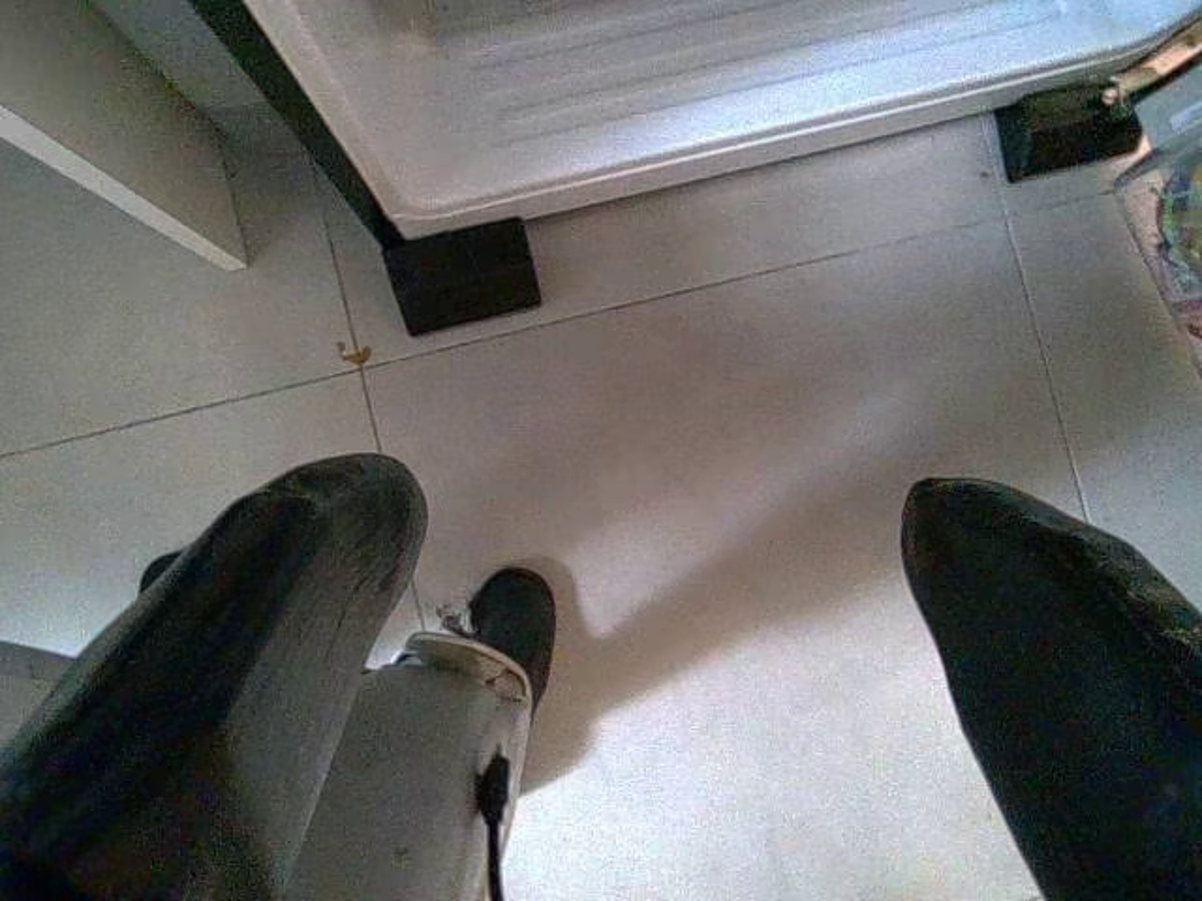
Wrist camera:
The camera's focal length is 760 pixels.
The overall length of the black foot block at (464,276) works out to 0.114 m.
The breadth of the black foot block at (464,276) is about 0.070 m.
